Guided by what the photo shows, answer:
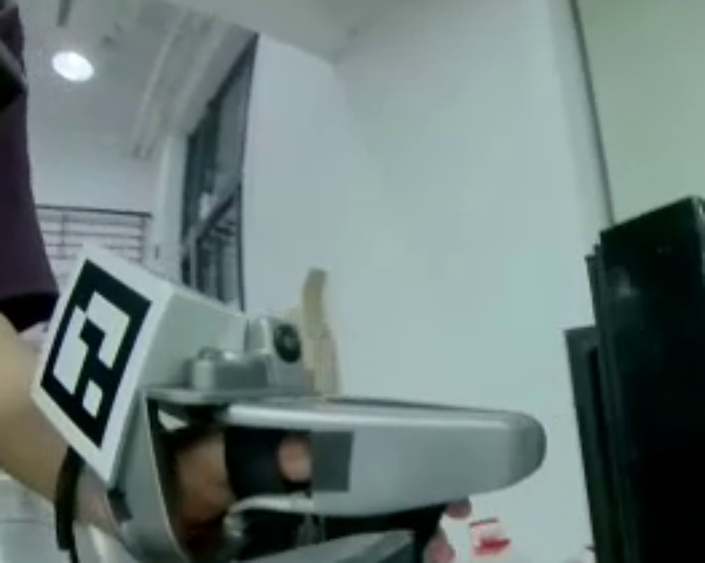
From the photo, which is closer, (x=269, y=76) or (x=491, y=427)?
(x=491, y=427)

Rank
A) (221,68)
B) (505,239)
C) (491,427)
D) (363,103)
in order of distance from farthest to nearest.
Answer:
(221,68), (363,103), (505,239), (491,427)

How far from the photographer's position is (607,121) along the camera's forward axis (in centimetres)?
110.6

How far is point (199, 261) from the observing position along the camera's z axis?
5.505 m

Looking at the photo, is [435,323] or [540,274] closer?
[540,274]

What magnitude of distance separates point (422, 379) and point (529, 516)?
2.164 feet

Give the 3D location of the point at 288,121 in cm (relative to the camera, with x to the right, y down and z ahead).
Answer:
(-45.1, -100.0, 276.1)

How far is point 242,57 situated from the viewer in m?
4.935

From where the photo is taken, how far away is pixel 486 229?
1.335 m

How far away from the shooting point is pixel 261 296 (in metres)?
2.914

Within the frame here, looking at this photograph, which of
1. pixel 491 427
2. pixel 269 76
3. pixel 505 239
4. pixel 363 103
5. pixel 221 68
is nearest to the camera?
pixel 491 427

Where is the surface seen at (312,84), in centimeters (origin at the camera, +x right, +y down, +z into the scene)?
(-30.2, -116.1, 253.5)

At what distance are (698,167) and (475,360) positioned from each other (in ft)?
3.161

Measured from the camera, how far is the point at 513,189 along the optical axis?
1.246m

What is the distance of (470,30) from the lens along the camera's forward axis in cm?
148.4

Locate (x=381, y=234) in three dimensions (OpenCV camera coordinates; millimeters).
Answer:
(121, -201, 1827)

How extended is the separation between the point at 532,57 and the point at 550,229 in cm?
59.0

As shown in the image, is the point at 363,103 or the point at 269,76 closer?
the point at 363,103

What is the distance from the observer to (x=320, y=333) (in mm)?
2187

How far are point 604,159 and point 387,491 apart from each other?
1321 millimetres

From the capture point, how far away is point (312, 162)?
2.421m

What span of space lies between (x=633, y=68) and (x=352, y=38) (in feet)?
5.185

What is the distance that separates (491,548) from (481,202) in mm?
1124
